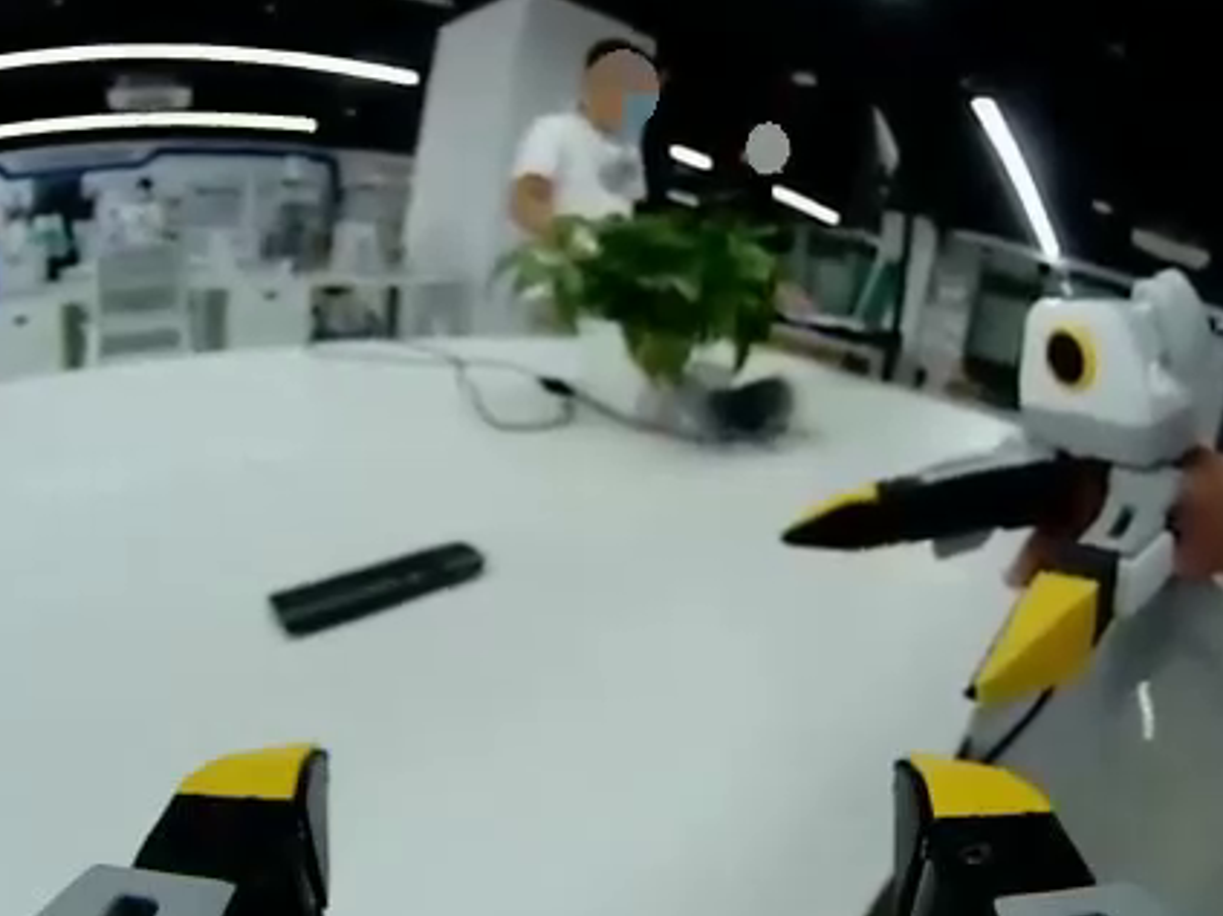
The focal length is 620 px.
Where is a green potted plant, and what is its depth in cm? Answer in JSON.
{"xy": [686, 284], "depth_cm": 70.3}
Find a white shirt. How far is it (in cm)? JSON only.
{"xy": [597, 171], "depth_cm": 157.4}
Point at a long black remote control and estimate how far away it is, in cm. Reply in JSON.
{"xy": [365, 590], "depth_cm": 35.4}
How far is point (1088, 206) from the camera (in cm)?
309.8
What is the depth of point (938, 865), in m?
0.067
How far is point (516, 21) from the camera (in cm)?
229.2
